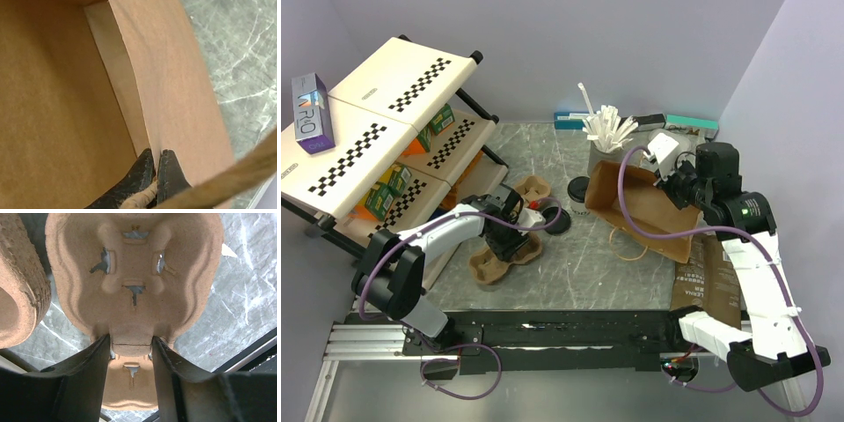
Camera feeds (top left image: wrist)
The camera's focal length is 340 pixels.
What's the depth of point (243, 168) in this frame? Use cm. about 6.3 cm
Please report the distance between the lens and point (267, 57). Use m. about 0.546 m
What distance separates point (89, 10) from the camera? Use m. about 0.377 m
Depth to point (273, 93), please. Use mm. about 549 mm
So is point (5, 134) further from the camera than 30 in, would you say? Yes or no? no
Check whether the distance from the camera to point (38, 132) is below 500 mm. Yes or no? yes
